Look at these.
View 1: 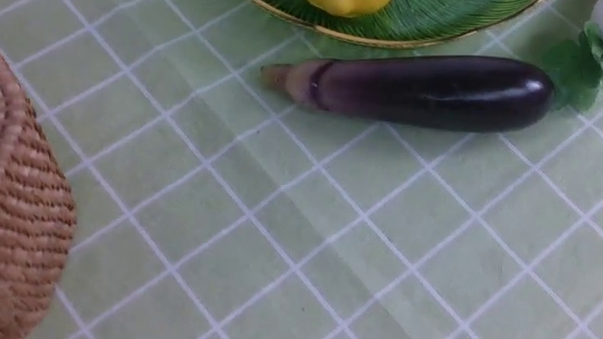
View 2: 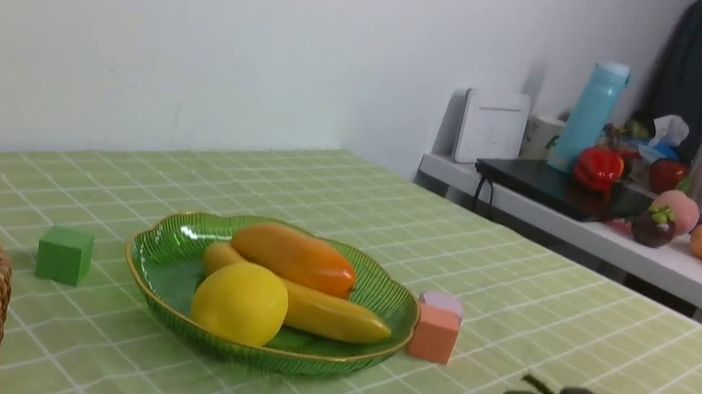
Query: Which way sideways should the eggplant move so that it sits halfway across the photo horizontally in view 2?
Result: left
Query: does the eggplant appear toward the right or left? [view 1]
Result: right
